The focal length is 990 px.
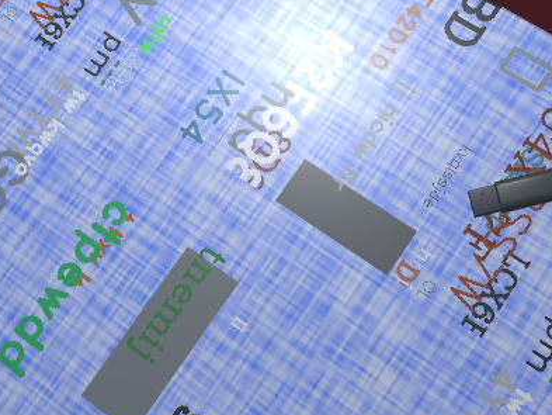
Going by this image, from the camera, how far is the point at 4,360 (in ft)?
1.518

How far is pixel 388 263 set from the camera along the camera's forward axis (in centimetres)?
44.5

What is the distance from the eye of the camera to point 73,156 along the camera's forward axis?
1.578ft

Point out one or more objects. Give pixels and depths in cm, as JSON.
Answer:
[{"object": "USB stick", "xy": [531, 189], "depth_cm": 43.3}]

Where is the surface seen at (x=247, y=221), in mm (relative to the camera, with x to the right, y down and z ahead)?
(-13, 6, 460)

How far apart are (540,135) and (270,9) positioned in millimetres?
144

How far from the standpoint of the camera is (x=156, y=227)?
0.466 meters

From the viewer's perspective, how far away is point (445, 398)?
0.428 m

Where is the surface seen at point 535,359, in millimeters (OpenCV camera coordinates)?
(112, 65, 426)

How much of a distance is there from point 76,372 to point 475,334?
7.13 inches

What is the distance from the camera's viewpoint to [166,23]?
490 millimetres

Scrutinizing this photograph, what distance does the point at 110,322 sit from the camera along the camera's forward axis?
45.9 cm

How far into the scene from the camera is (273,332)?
0.446 metres
